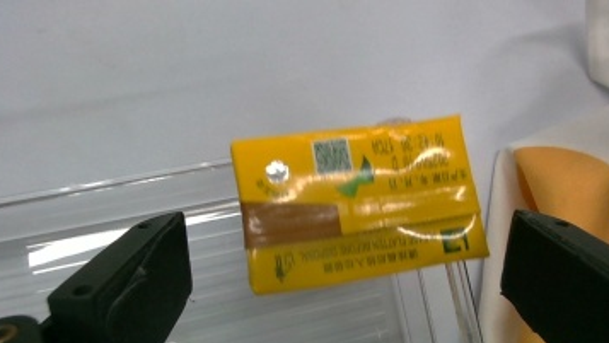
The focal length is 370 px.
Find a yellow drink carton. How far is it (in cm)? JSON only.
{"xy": [359, 200], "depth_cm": 11.1}
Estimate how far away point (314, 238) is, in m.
0.11
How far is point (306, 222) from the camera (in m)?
0.11
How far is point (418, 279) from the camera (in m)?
0.22
